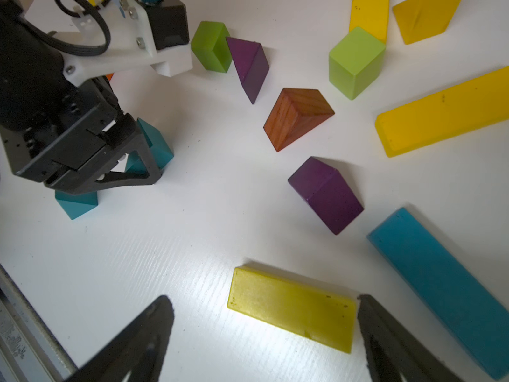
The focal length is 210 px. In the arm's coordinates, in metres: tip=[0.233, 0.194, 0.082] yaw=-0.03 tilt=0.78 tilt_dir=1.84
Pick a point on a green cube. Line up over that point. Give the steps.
Green cube: at (357, 56)
Spot straight below the gripper: (287, 287)
Gap right in the picture ≈ 0.060 m
Gap up in the picture ≈ 0.155 m
Picture right, in the arm's axes = (cos(yaw), sin(yaw)) = (cos(-0.03), sin(-0.03)) = (1.000, -0.030)
Picture up, in the arm's axes = (-sin(yaw), cos(yaw)) = (0.030, 1.000)
Move = gap right * picture right + gap up * picture up = 0.060 * (1.000, -0.030) + 0.155 * (0.030, 1.000) = (0.065, 0.153) m
Goal = tip + move = (0.233, 0.194) + (0.065, 0.153) = (0.298, 0.347) m
Length of the move = sqrt(0.065^2 + 0.153^2) = 0.166 m
Lined up before moving (within 0.02 m)? 0.166 >= 0.02, so no
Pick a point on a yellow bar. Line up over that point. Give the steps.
Yellow bar: at (501, 94)
Spot straight below the gripper: (287, 287)
Gap right in the picture ≈ 0.146 m
Gap up in the picture ≈ 0.116 m
Picture right, in the arm's axes = (cos(yaw), sin(yaw)) = (cos(-0.03), sin(-0.03)) = (1.000, -0.030)
Picture up, in the arm's axes = (-sin(yaw), cos(yaw)) = (0.030, 1.000)
Move = gap right * picture right + gap up * picture up = 0.146 * (1.000, -0.030) + 0.116 * (0.030, 1.000) = (0.149, 0.112) m
Goal = tip + move = (0.233, 0.194) + (0.149, 0.112) = (0.382, 0.306) m
Length of the move = sqrt(0.149^2 + 0.112^2) = 0.186 m
Lined up before moving (within 0.02 m)? 0.186 >= 0.02, so no
